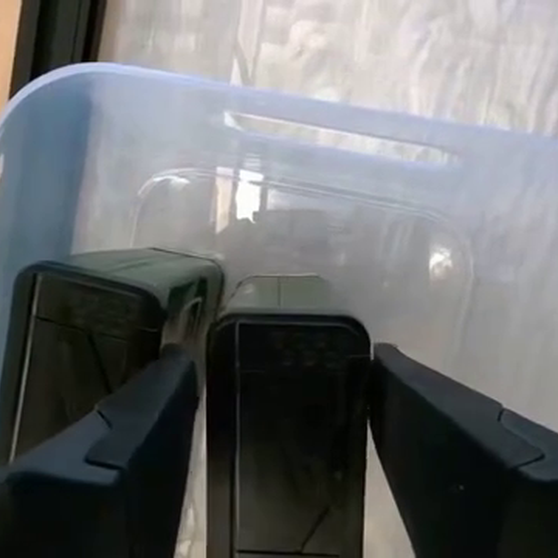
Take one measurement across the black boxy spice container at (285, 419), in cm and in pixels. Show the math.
True size ≈ 3.0 cm
Opposite edges: (208, 416), (366, 416)
Size in pixels = 366 − 208 = 158 px
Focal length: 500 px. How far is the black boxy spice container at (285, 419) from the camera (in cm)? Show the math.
Depth = focal length × true size ÷ size in pixels = 500 × 3.0 ÷ 158 = 9.5 cm
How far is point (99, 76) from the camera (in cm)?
17.7
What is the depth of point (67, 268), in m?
0.10
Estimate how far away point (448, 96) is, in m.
0.17
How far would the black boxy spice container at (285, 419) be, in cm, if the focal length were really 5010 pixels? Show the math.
Depth = focal length × true size ÷ size in pixels = 5010 × 3.0 ÷ 158 = 95.1 cm
